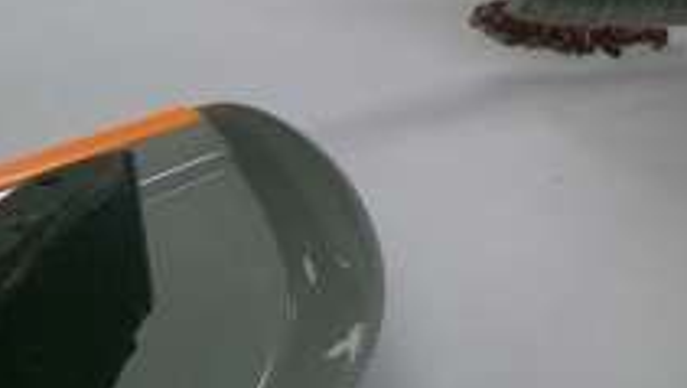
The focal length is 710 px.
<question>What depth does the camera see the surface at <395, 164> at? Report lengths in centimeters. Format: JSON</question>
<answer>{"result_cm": 27.2}</answer>
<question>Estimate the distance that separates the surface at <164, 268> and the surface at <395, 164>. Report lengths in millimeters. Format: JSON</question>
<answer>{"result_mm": 97}</answer>
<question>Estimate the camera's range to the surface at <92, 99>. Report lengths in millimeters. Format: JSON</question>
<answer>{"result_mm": 279}</answer>
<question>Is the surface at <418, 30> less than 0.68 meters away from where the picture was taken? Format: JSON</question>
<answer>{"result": true}</answer>
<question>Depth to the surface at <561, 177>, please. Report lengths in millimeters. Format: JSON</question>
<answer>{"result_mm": 279}</answer>
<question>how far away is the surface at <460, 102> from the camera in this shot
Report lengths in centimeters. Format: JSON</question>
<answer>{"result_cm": 31.1}</answer>
